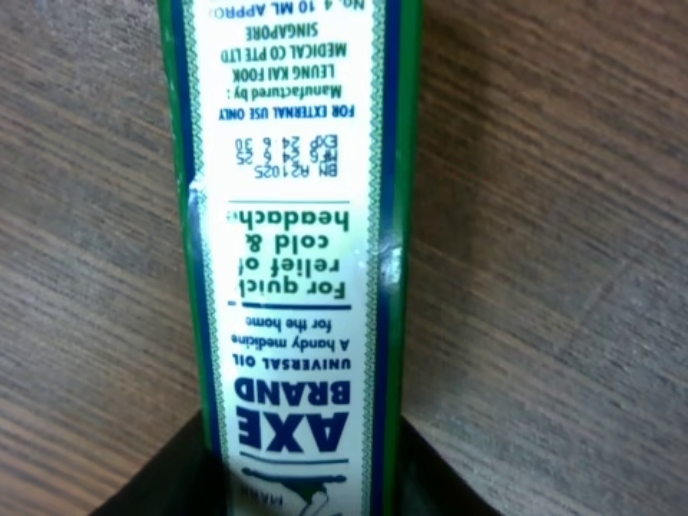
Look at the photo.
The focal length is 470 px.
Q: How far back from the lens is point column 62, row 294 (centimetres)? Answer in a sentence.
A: Measured from the camera, point column 62, row 294 is 9.5 centimetres away.
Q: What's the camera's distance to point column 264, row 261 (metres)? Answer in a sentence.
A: Looking through the camera, point column 264, row 261 is about 0.059 metres away.
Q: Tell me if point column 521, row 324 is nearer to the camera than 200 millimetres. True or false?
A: true
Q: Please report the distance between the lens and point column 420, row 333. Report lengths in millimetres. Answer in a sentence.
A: Relative to the camera, point column 420, row 333 sits at a depth of 92 millimetres.
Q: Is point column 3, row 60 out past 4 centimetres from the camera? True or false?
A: true
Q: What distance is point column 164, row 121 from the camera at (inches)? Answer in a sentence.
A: Point column 164, row 121 is at a depth of 3.3 inches.
